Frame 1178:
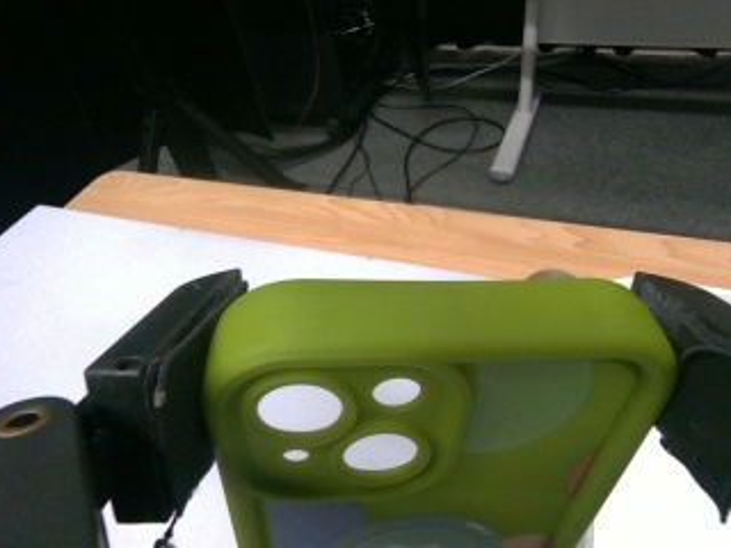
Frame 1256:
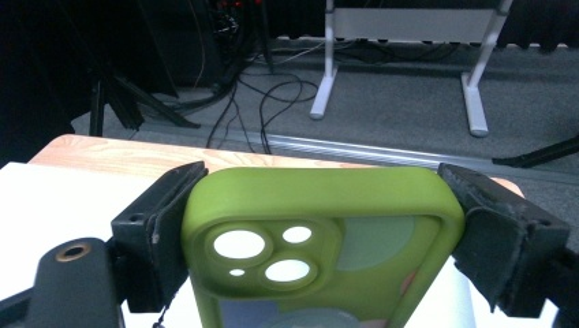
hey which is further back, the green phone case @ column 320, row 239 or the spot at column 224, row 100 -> spot at column 224, row 100
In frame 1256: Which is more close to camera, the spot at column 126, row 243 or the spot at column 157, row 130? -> spot at column 126, row 243
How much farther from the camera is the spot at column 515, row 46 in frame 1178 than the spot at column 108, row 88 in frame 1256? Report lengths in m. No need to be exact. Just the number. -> 0.6
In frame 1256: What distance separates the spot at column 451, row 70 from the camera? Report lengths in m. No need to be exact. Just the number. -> 1.7
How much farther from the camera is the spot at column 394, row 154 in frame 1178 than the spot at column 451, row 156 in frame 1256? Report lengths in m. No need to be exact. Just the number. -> 0.4
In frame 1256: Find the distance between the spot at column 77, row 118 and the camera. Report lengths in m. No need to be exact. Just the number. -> 1.4
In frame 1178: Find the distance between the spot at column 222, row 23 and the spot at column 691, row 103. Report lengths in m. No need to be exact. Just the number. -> 1.5
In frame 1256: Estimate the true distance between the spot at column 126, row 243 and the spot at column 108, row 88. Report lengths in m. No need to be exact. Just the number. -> 1.6
